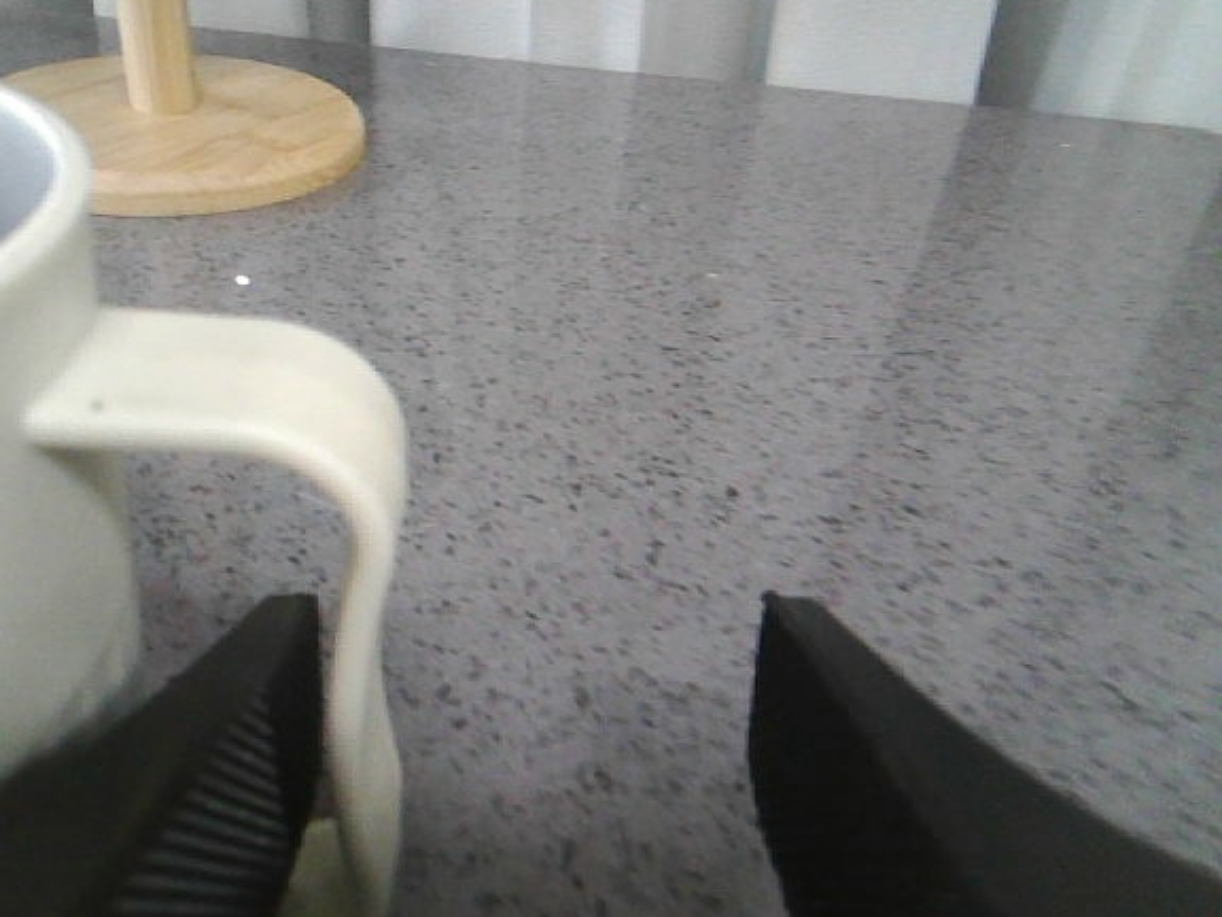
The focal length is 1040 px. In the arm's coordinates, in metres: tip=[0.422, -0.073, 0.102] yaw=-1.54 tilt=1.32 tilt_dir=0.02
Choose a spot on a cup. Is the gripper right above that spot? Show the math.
Cup: at (7, 385)
Where the gripper would land: (554, 904)
Offset right in the image ≈ -0.040 m
Offset up in the image ≈ -0.013 m (measured in the arm's xy plane; from this camera angle, the point appears above the landing spot)
Image right, in the arm's axes = (cos(yaw), sin(yaw)) = (cos(-1.54), sin(-1.54)) = (0.031, -1.000)
Image up, in the arm's axes = (-sin(yaw), cos(yaw)) = (1.000, 0.031)
Move = offset right × image right + offset up × image up = -0.040 × (0.031, -1.000) + (-0.013) × (1.000, 0.031) = (-0.014, 0.040) m
Goal = tip + move = (0.422, -0.073) + (-0.014, 0.040) = (0.408, -0.033) m
Distance to move = √((-0.014)² + 0.040²) = 0.042 m
Lined up (within 0.02 m)? 0.042 ≥ 0.02, so no
